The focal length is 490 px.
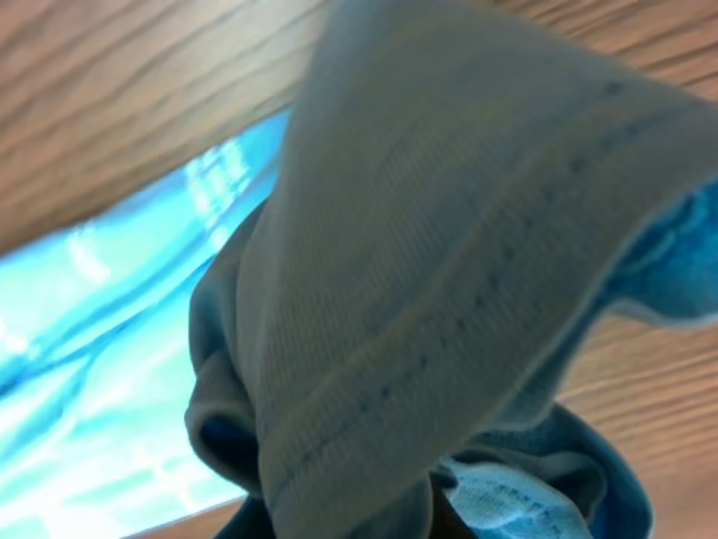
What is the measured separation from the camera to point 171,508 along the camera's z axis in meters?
0.290

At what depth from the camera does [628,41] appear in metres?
0.167

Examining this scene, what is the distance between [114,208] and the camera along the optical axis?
19.4 centimetres

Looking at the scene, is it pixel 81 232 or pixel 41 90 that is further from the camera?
pixel 81 232

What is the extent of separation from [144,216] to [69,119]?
0.044 metres

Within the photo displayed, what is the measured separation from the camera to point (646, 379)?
249 millimetres

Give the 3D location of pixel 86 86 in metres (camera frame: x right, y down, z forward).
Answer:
(-0.098, -0.066, 0.170)

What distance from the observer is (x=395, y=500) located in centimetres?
6.3

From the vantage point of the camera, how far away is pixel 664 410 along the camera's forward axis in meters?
0.261

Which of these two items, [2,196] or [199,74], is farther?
[2,196]

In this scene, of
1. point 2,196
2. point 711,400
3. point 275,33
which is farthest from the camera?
point 711,400

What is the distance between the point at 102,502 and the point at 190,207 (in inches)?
8.25

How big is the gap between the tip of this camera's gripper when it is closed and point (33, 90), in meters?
0.169

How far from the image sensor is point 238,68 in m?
0.168

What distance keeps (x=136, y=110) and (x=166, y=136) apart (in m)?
0.014

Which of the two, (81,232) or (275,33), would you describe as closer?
(275,33)

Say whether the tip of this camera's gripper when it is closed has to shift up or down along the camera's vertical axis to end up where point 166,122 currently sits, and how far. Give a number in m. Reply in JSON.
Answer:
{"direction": "up", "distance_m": 0.089}

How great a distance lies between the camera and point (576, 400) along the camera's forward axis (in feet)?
0.836

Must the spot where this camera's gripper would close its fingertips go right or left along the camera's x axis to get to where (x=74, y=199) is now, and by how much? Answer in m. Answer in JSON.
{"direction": "left", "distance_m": 0.112}

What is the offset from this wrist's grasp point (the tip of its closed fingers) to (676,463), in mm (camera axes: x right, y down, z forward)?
(186, 77, 188)

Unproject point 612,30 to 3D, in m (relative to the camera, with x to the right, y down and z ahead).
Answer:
(0.086, -0.081, 0.165)

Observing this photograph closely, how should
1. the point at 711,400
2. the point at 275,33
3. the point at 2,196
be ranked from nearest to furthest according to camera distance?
the point at 275,33 → the point at 2,196 → the point at 711,400

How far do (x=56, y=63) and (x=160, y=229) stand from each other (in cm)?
6.7

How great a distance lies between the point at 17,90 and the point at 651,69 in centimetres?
22.7

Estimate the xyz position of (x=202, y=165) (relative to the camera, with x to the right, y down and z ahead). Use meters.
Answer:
(-0.060, -0.040, 0.184)

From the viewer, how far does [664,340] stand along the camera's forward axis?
23.6 cm

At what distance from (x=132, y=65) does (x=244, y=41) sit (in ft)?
0.134
